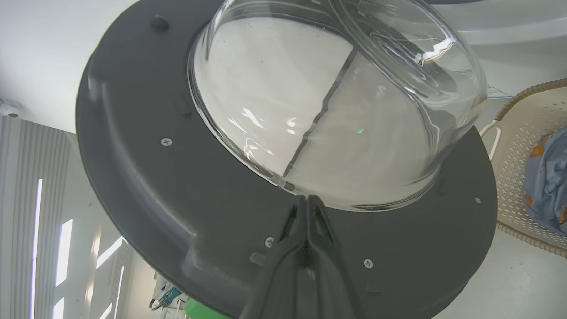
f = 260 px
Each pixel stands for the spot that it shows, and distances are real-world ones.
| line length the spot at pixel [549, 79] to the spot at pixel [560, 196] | 184 millimetres |
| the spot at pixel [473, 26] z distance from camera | 334 millimetres |
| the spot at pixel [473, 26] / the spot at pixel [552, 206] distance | 302 millimetres |
